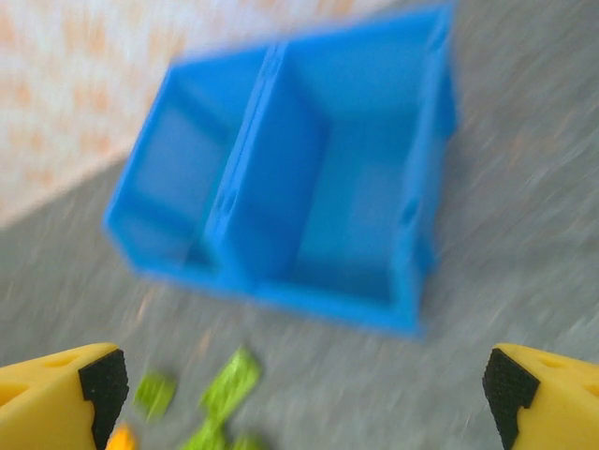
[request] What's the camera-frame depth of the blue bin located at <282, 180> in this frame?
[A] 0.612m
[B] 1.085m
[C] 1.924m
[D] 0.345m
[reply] D
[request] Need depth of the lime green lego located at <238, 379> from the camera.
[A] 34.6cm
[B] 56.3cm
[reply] A
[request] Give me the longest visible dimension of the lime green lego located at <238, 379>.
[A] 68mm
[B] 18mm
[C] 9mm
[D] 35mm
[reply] A
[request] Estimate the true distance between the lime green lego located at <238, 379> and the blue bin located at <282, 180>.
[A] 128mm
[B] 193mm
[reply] B
